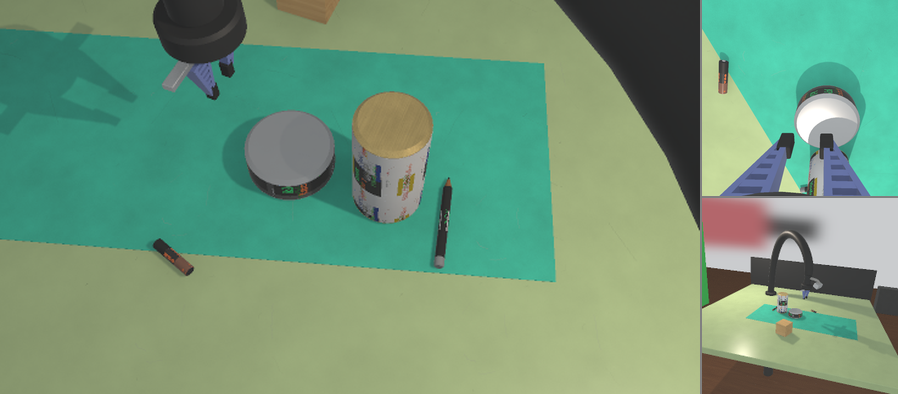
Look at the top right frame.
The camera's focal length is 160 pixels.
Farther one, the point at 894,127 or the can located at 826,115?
the point at 894,127
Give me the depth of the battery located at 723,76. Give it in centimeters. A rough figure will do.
22 centimeters
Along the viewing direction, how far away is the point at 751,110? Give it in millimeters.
251 millimeters
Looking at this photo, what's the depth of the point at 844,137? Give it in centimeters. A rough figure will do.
21 centimeters
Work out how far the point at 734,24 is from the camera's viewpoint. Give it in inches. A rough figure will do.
8 inches
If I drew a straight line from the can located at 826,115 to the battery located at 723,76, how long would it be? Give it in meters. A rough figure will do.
0.14 meters
